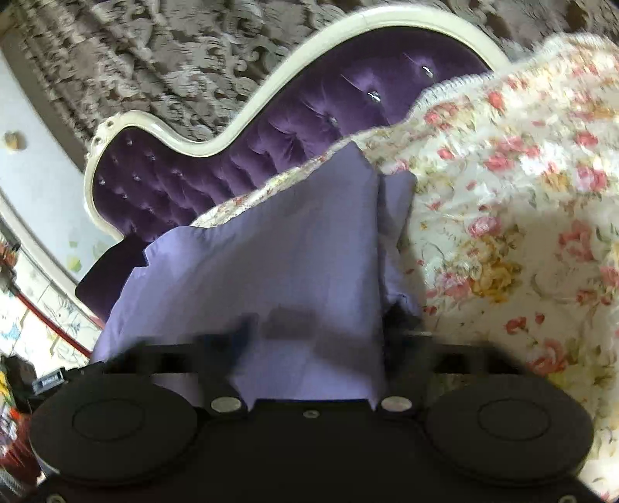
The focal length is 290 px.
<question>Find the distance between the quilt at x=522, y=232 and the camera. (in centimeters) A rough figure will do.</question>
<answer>13</answer>
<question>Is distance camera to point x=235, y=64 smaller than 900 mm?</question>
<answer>Yes.</answer>
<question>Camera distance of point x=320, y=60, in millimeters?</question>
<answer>404</answer>
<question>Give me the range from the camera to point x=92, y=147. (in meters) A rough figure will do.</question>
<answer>0.77</answer>
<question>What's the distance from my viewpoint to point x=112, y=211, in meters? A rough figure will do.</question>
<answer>0.82</answer>
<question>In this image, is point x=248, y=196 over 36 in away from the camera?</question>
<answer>No.</answer>
